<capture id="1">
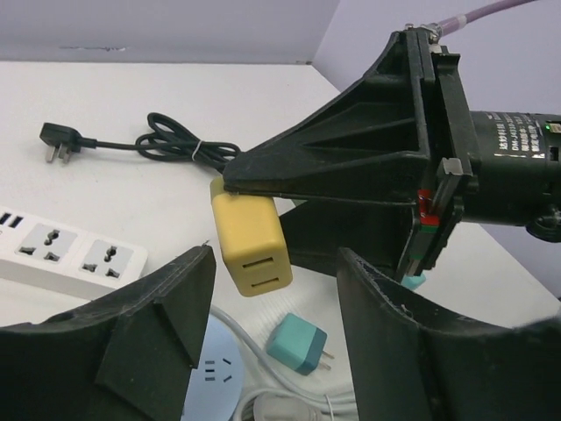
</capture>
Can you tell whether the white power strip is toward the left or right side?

left

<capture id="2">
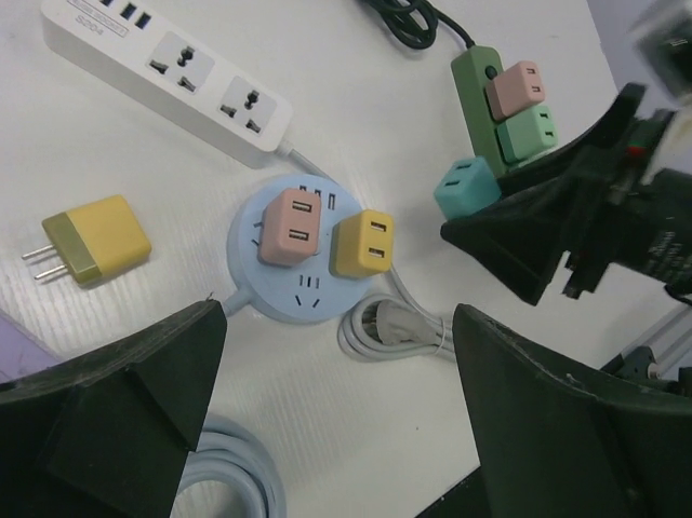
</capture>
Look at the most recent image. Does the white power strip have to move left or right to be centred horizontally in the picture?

right

